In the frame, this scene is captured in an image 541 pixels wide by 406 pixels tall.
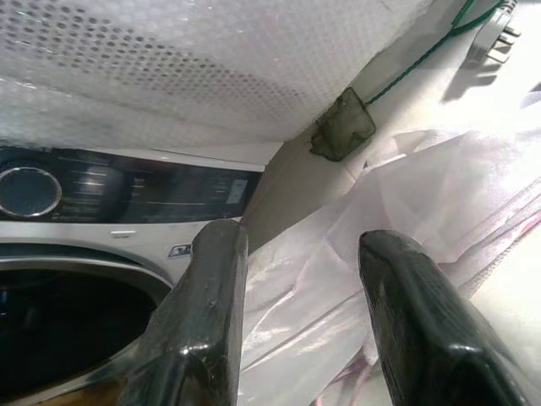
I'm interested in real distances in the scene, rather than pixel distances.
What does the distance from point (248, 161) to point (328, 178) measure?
0.179 meters

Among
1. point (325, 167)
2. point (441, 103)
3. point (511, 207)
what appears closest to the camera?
point (511, 207)

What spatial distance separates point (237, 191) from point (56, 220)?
8.83 inches

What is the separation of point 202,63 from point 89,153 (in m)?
0.151

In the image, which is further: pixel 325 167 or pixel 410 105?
pixel 325 167

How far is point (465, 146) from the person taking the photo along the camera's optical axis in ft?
1.257

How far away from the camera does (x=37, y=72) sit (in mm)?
231

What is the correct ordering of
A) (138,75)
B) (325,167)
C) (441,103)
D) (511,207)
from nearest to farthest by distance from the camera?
(138,75)
(511,207)
(441,103)
(325,167)

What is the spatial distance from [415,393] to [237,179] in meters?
0.424

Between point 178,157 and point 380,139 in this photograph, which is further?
point 380,139

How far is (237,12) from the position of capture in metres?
0.247

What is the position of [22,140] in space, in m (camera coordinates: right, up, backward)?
(-0.210, 0.055, -0.285)

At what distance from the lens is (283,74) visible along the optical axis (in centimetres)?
32.5

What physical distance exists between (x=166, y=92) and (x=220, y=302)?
259 mm

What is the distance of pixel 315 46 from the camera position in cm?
31.3

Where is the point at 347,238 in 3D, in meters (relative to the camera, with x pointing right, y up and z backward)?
(0.103, -0.045, -0.469)

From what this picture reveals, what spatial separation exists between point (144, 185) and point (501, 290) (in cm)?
43.4

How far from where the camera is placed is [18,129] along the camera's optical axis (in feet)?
0.892

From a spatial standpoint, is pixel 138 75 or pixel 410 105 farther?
pixel 410 105

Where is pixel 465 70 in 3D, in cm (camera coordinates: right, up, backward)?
(24.6, 17.2, -43.2)

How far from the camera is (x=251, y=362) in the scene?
0.554 metres

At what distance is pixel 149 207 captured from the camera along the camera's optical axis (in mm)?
416

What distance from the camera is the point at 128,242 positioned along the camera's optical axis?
43.8 centimetres
